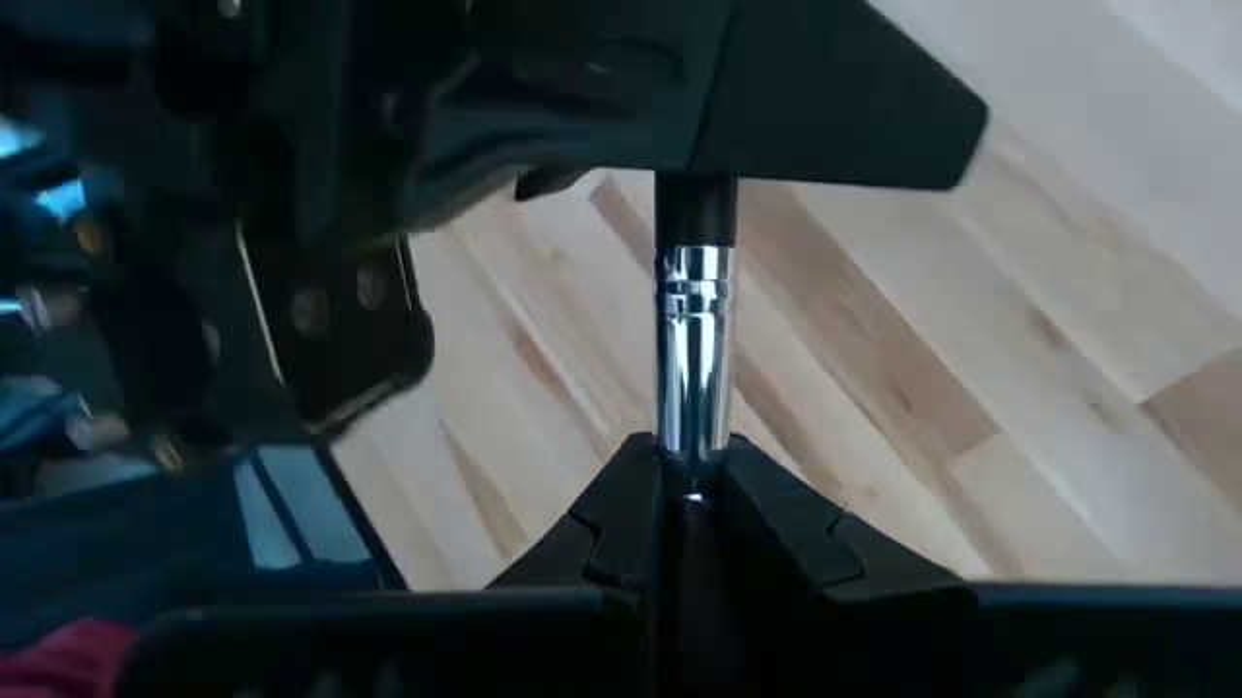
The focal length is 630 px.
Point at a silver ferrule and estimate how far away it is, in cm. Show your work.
Position in the image: (695, 282)
Opposite edges: (694, 247), (694, 491)
Span in the image = 491 - 247 = 244 px
Physical span: about 3.6 cm
Depth = focal length * physical span / span in the image = 630 * 3.6 / 244 = 9.3 cm
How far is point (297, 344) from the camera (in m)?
0.099
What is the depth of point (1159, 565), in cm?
25.1
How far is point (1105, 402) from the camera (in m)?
0.255
